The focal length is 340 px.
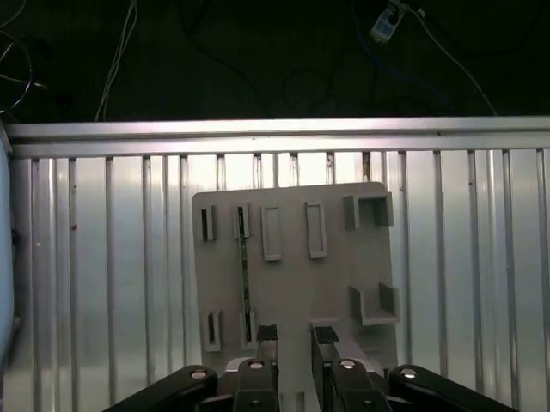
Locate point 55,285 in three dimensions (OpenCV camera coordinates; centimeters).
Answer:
(-23.3, 8.0, 35.8)

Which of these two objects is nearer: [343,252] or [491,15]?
[343,252]

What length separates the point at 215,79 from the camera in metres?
1.210

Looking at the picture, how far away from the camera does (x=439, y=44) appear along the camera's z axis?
1.247 metres

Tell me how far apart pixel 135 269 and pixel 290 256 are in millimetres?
166

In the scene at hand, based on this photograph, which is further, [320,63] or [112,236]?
[320,63]

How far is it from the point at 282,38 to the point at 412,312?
1.130m

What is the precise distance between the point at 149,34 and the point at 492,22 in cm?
127.2

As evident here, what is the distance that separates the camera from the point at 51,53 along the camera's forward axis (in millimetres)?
1201

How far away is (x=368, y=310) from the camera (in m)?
0.347

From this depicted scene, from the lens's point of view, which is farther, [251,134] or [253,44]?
[253,44]

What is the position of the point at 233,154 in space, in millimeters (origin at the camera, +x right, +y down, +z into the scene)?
(-45, -61, 371)

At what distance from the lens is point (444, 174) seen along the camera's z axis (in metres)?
0.375

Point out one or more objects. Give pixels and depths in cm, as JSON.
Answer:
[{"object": "ribbed aluminium table", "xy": [104, 258], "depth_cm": 36.1}]

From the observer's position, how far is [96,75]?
120.2 centimetres

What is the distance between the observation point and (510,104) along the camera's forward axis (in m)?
1.253

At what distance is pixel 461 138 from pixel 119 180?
0.379 metres

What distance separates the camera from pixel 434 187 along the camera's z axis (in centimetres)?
37.5
